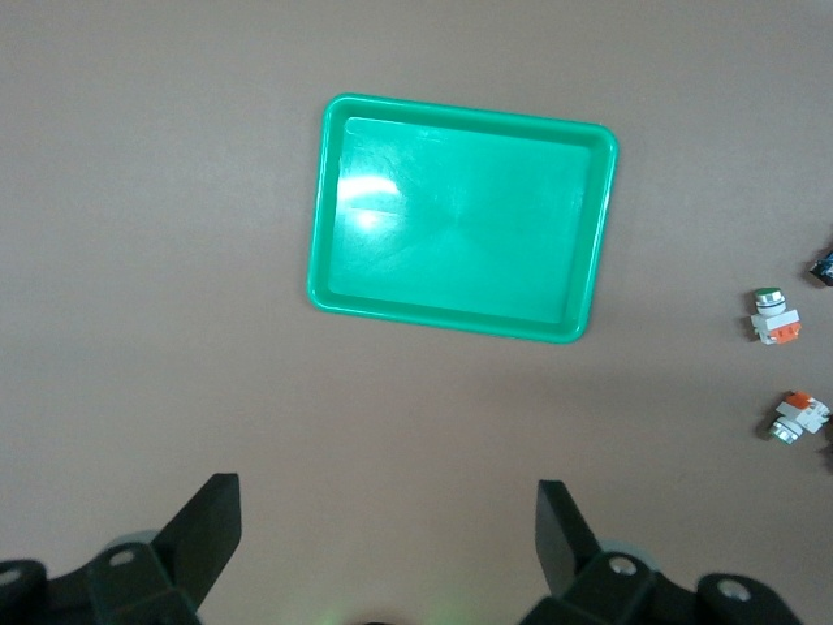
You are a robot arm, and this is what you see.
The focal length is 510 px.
[request] Grasp planning: width of the green tray? Measure in centimetres.
[reply] 33.6cm
[request] What's the depth to the white buttons? Measure in centimetres.
[reply] 58.5cm
